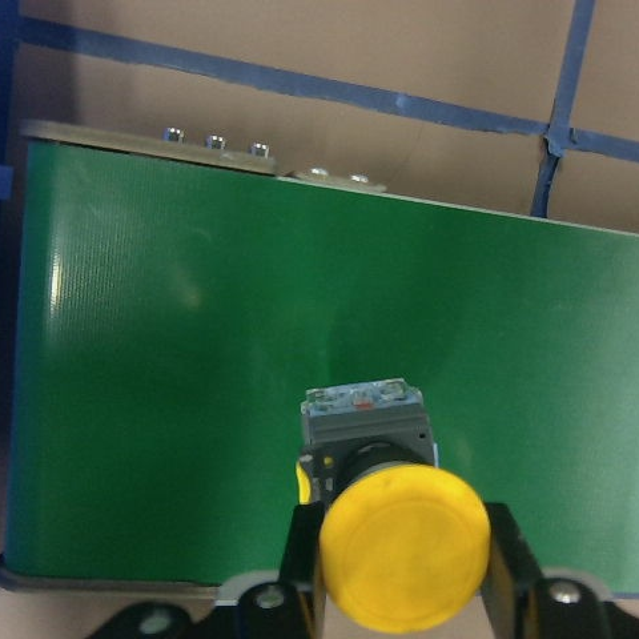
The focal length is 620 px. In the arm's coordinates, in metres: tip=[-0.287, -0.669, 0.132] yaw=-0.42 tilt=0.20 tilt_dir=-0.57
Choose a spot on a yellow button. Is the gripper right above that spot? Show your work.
Yellow button: pixel (405, 535)
Where the gripper would land: (399, 543)
Offset right in the picture ~ -0.006 m
Offset up in the picture ~ 0.016 m
Picture right, in the arm's axes = (cos(yaw), sin(yaw)) = (cos(-0.42), sin(-0.42)) = (0.913, -0.408)
Picture up, in the arm's axes = (-sin(yaw), cos(yaw)) = (0.408, 0.913)
Move = offset right * picture right + offset up * picture up = -0.006 * (0.913, -0.408) + 0.016 * (0.408, 0.913) = (0.001, 0.017) m
Target = tip + move = (-0.287, -0.669) + (0.001, 0.017) = (-0.286, -0.652) m
Distance to move = sqrt(0.001**2 + 0.017**2) = 0.017 m
Lined up (within 0.02 m)? 0.017 < 0.02, so yes
